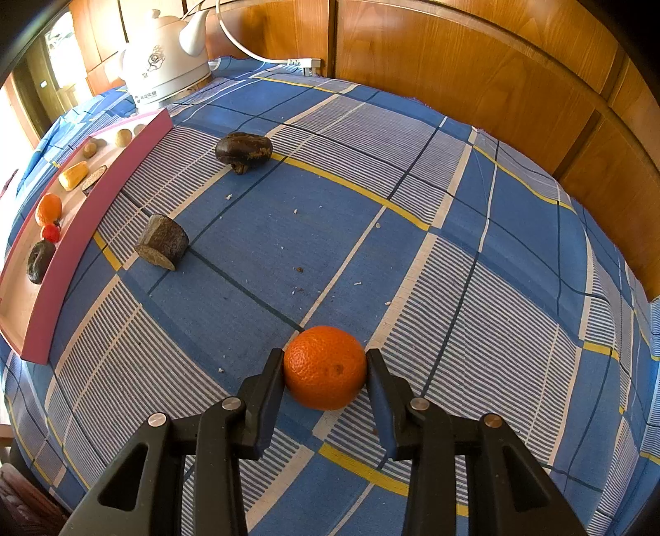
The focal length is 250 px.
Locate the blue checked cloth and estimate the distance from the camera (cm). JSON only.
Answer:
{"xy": [412, 206], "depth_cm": 17.9}

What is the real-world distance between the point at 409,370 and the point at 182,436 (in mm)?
115

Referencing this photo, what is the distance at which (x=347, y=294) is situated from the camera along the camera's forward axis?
14.9 cm

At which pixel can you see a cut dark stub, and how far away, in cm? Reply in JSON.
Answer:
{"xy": [163, 243], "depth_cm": 13.0}

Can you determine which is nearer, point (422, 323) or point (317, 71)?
point (422, 323)

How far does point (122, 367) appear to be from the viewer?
4.67 inches

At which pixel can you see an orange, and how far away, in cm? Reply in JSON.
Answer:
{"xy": [325, 367], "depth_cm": 10.0}

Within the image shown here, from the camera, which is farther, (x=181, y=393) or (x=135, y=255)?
(x=135, y=255)

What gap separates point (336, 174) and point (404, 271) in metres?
0.10

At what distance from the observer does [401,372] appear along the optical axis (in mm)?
129

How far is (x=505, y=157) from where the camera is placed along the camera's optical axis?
0.734ft

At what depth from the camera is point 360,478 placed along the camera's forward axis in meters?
0.10

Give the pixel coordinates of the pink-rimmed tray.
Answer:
(82,214)

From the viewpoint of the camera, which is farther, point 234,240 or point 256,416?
point 234,240

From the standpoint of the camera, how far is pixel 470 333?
14.0cm

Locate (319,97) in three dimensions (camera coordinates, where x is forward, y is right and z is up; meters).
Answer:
(0.253, -0.006, 0.240)

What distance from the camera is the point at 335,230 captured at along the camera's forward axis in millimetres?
167

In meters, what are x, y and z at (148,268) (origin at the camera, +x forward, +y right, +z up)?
(0.149, -0.126, 0.014)

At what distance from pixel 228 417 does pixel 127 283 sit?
141 mm

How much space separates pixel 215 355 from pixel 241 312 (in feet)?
0.10

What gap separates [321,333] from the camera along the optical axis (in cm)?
11.0
